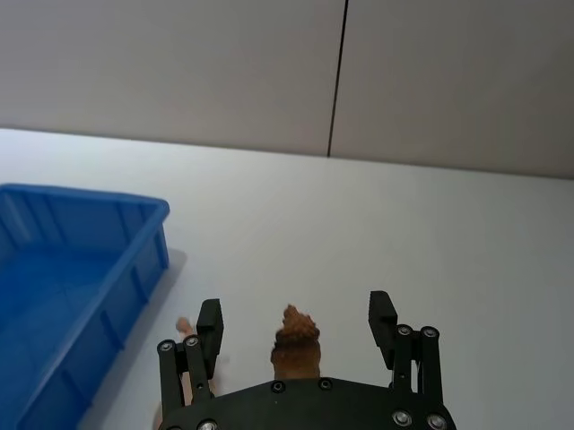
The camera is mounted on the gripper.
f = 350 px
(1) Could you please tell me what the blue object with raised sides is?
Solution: An open plastic bin or tray
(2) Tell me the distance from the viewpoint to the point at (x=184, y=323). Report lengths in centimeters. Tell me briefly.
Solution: About 25.6 cm.
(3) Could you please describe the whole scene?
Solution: A black two-fingered gripper reaches in from the bottom of the view over a white surface. A small brown object with a rough, pointed top sits between its fingers, and a pale tan object is partly hidden behind the left finger. A blue open container stands on the left, and a plain pale wall or panel with a dark vertical line is in the background.
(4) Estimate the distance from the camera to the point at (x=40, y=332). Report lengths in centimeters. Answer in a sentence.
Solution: The camera is 29.3 cm from the point at (x=40, y=332).
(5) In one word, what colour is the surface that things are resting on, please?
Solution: White
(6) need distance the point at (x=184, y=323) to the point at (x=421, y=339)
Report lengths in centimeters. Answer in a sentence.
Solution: It's about 17.2 cm.
